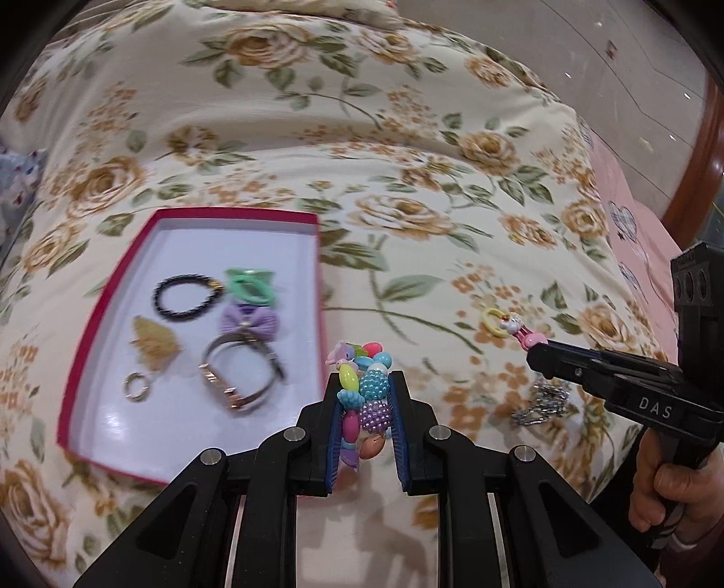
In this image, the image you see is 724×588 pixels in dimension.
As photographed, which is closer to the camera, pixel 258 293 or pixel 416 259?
pixel 258 293

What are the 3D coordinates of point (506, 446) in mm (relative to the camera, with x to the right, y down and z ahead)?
(111, 109, 182)

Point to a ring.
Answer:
(136, 387)

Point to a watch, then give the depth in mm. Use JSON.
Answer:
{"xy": [242, 378], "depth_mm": 193}

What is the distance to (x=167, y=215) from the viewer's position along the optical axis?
0.867 ft

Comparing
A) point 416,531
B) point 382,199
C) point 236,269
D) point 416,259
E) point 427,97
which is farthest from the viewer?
point 427,97

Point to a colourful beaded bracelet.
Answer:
(368, 389)

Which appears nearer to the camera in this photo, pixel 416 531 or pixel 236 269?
pixel 416 531

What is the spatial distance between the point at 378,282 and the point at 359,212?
0.132 metres

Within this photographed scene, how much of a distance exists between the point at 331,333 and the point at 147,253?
23.7 cm

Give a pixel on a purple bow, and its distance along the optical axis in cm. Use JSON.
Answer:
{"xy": [250, 322], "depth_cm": 21.2}

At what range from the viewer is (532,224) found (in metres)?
0.510

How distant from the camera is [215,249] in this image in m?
0.271

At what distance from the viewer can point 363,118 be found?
47.4 centimetres

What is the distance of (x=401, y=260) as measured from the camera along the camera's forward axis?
12.81 inches

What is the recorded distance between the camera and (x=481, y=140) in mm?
564

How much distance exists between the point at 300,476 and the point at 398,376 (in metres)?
0.060

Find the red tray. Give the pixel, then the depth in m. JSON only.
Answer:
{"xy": [290, 301], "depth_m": 0.253}

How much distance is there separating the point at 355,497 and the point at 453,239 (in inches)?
13.34

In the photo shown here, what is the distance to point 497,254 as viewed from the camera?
0.373 meters

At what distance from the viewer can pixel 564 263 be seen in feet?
1.405

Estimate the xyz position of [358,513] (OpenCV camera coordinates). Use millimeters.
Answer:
(-5, 130, 142)

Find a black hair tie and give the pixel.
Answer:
(187, 299)
